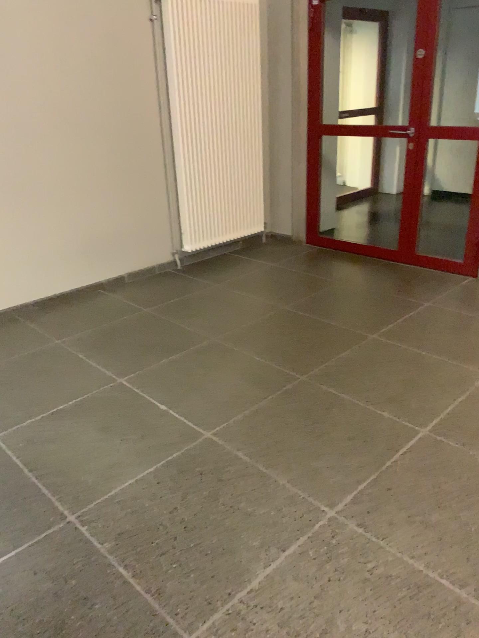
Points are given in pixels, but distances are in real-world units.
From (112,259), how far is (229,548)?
2.93 m

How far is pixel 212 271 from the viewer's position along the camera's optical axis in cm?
451

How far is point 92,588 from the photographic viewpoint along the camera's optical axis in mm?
1675

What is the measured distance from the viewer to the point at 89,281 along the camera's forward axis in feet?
13.7

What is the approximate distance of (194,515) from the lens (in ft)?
6.37

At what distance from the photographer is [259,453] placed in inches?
89.1

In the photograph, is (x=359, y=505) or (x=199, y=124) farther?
(x=199, y=124)

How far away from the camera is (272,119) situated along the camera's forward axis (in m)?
4.84

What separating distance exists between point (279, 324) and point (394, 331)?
2.37 ft

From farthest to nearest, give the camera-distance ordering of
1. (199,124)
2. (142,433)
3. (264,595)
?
1. (199,124)
2. (142,433)
3. (264,595)

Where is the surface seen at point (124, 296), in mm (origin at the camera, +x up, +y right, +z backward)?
(118, -868, -4043)

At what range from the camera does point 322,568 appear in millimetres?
1711

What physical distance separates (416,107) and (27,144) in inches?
111

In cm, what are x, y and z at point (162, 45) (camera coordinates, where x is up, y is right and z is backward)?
(201, -57, -399)

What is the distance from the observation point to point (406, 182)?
163 inches

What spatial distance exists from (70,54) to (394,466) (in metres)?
3.31

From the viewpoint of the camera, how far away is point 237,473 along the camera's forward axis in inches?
84.6

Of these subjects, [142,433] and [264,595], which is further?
[142,433]

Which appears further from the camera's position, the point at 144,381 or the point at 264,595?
the point at 144,381

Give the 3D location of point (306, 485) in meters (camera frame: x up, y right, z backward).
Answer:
(-0.68, 0.27, -2.06)

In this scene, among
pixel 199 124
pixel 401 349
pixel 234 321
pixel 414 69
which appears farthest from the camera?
pixel 199 124

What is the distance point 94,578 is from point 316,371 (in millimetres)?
1570

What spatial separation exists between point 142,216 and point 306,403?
7.99ft
